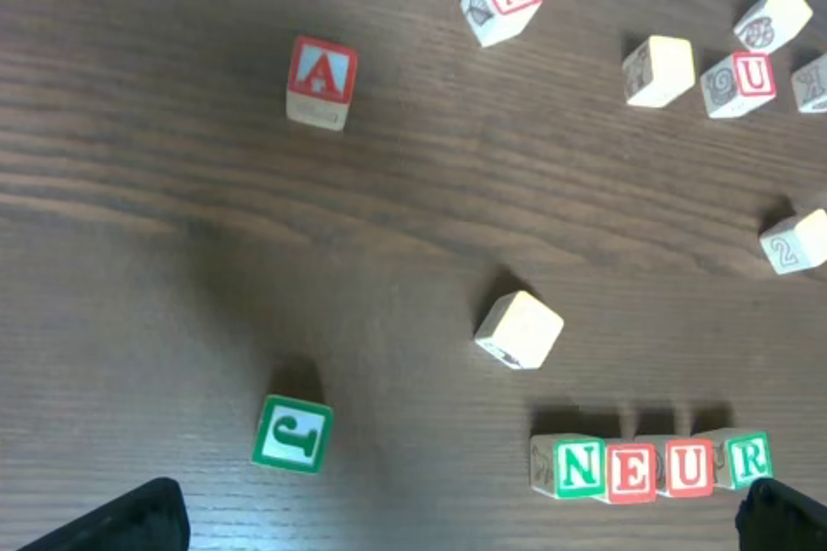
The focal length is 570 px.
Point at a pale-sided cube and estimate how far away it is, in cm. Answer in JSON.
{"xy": [659, 75], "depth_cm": 33.5}
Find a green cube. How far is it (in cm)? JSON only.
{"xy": [293, 430], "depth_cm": 25.0}
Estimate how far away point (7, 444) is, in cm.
24.2
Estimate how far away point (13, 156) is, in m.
0.254
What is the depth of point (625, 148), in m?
0.358
